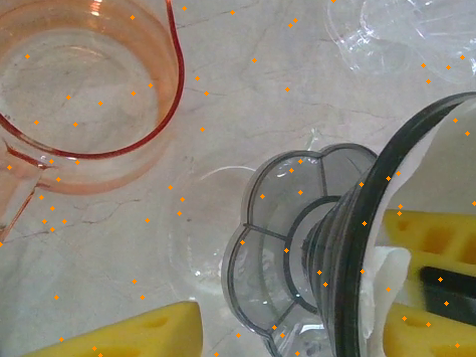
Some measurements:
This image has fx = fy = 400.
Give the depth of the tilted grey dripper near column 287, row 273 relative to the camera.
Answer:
15.3 cm
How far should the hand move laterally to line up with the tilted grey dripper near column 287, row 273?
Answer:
0.2 cm right
